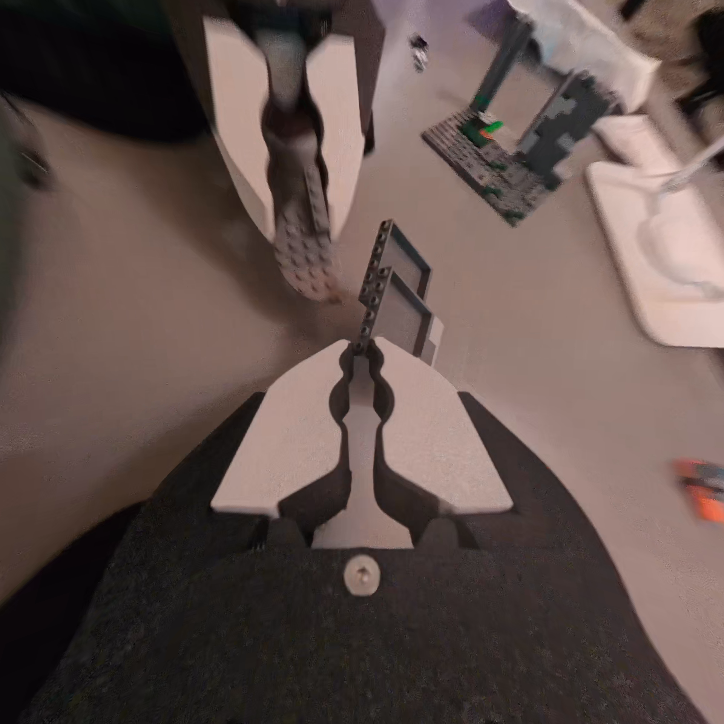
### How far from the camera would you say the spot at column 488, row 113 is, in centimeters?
Maybe 32.3 cm.

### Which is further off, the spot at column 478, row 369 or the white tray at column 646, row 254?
It would be the white tray at column 646, row 254.

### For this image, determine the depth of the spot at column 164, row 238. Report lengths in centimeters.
20.7 cm.

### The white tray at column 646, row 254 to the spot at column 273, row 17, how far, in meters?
Looks like 0.387 m.

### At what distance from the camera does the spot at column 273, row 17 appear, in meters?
It's 0.147 m away.

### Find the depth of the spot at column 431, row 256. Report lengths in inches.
I'd estimate 10.1 in.

